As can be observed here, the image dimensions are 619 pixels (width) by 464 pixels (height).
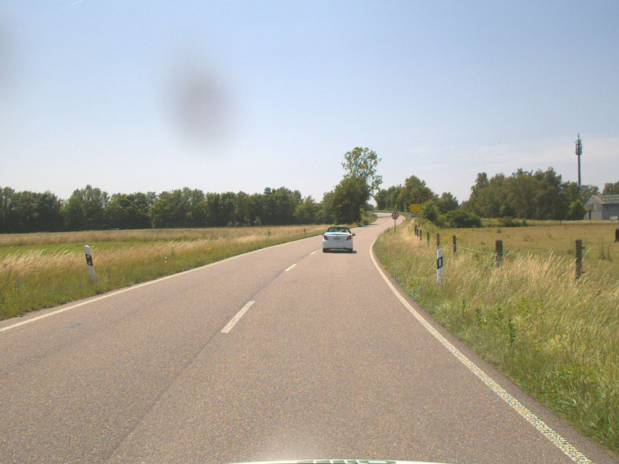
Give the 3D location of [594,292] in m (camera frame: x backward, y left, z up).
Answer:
(-9.99, -4.56, -0.93)

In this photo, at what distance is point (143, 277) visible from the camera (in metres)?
17.2

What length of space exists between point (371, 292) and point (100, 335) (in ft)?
24.3

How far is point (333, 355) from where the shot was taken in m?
7.64

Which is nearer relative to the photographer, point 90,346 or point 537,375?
point 537,375

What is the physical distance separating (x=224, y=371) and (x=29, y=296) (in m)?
7.02

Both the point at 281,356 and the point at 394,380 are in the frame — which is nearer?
the point at 394,380

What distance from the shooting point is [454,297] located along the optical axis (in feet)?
39.6

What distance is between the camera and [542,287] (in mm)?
11863

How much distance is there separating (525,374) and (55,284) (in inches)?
423

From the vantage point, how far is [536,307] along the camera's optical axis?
31.1 ft

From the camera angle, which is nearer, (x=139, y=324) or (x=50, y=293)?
(x=139, y=324)

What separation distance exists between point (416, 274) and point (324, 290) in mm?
2808

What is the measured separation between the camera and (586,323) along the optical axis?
804cm

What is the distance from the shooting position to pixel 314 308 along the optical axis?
39.0 feet

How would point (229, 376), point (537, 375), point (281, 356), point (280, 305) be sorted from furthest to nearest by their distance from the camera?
1. point (280, 305)
2. point (281, 356)
3. point (229, 376)
4. point (537, 375)

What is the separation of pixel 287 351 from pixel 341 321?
2661 mm

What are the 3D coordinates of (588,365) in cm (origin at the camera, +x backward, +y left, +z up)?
(-565, -253, -115)

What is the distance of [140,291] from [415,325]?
7.08 metres

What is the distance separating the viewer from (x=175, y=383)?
622cm

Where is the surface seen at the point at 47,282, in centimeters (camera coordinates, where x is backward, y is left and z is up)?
(-1467, 615, -112)

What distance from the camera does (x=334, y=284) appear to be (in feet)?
54.1

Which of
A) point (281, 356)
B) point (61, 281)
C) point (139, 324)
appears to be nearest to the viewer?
point (281, 356)
